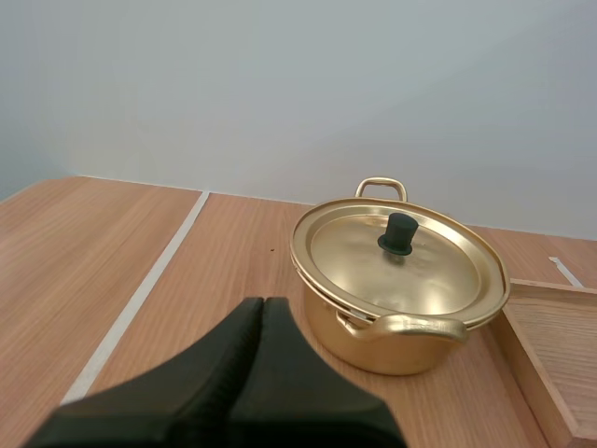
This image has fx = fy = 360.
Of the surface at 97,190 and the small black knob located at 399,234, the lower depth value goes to the small black knob located at 399,234.
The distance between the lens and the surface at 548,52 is 38.4cm.
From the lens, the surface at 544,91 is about 40.3cm away.
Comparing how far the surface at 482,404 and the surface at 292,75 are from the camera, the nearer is the surface at 482,404.
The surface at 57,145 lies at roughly 47.4cm from the camera.
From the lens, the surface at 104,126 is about 45.7cm away.
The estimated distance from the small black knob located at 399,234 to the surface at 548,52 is 29.0cm.
